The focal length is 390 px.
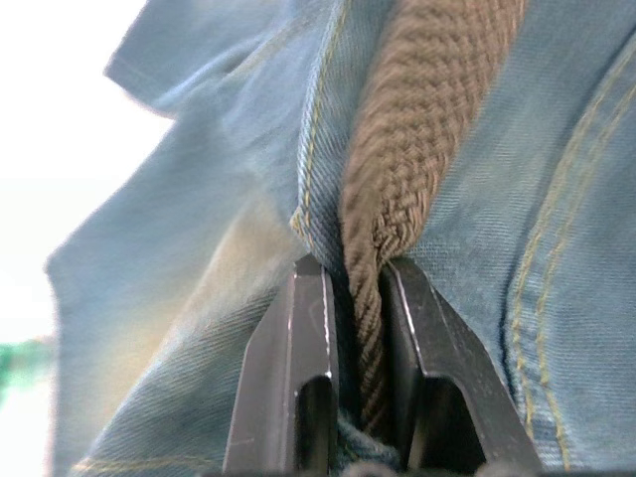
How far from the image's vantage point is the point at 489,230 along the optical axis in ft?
0.317

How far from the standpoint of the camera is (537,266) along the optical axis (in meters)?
0.096

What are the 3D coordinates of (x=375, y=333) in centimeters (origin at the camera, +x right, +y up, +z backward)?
(1.1, -1.8, -7.3)

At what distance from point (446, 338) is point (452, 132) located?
0.046 metres

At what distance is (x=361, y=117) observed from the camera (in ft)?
0.269

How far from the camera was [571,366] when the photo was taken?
89 millimetres

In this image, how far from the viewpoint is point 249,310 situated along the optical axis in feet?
0.309

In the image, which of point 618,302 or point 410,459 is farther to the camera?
point 618,302

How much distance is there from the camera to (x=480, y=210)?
0.097 m

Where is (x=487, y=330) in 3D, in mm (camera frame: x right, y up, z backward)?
(40, -22, -90)

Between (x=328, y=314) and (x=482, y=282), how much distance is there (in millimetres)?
47

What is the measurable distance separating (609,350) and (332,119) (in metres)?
0.084

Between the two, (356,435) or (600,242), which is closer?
(356,435)

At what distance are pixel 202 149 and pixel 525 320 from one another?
0.386 ft

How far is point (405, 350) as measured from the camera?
0.206ft

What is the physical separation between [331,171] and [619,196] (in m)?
0.078

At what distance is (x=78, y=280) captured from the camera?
15.7 cm

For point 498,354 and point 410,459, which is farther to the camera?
point 498,354

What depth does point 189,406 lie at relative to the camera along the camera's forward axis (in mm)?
90

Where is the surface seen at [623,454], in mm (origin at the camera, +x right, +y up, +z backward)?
(67, -48, -84)
